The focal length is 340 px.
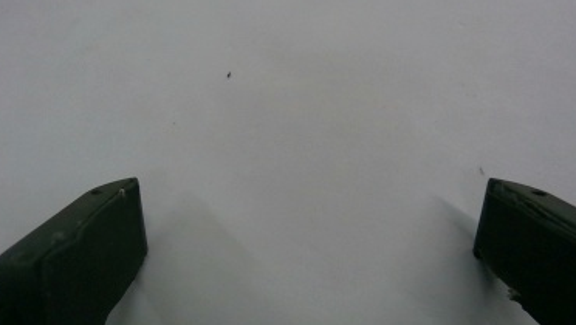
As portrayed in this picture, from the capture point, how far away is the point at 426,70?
12.7 centimetres

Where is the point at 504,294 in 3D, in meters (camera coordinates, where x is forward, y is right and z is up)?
(0.091, 0.058, -0.036)

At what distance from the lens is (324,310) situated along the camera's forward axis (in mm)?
88

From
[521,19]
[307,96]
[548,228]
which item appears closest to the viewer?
[548,228]

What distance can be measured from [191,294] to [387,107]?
0.087 meters

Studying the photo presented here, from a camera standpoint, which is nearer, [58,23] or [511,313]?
[511,313]

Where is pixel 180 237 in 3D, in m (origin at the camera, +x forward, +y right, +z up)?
(0.096, -0.031, -0.022)

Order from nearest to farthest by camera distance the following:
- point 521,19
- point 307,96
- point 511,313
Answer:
point 511,313 → point 307,96 → point 521,19

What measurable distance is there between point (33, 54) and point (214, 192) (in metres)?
0.095

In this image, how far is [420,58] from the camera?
0.426 ft

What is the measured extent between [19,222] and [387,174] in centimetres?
11.2

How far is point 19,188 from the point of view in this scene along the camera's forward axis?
0.102 metres

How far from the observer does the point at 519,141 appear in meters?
0.113

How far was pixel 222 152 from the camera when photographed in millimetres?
109

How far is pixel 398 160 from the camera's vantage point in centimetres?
10.9

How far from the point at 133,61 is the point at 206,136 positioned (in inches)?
1.81

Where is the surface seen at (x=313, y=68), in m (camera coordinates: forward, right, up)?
(0.126, 0.009, 0.035)

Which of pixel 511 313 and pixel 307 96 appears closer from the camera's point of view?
pixel 511 313

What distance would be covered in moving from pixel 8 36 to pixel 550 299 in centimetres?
19.2

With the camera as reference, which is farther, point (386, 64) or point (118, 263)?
point (386, 64)

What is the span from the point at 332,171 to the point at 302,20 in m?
0.068

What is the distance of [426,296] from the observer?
9.0 cm

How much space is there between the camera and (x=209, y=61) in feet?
0.417
